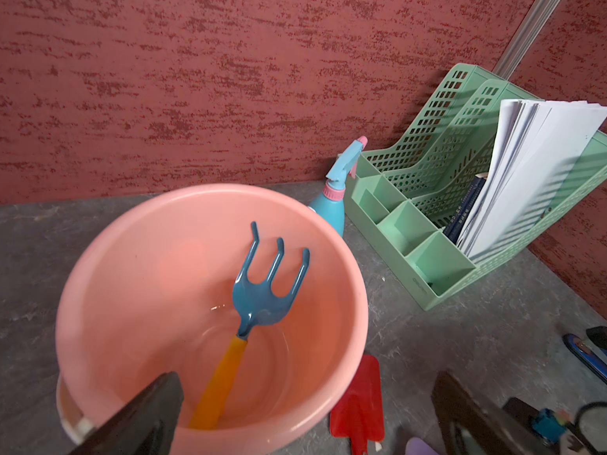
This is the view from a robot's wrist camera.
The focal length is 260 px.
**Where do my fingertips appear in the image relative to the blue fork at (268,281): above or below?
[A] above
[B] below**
B

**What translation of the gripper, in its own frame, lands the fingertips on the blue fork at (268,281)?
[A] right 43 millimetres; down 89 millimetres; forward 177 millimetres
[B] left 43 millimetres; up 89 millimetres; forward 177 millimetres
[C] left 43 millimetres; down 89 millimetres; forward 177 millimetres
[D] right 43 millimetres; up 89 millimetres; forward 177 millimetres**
C

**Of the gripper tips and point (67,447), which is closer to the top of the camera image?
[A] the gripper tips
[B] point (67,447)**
A

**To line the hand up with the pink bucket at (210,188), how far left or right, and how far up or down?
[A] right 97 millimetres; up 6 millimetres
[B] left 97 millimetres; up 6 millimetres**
B

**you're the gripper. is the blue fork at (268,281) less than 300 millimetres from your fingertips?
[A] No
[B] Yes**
B

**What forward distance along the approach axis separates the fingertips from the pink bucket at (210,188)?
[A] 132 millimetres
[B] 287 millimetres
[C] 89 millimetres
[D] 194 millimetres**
D

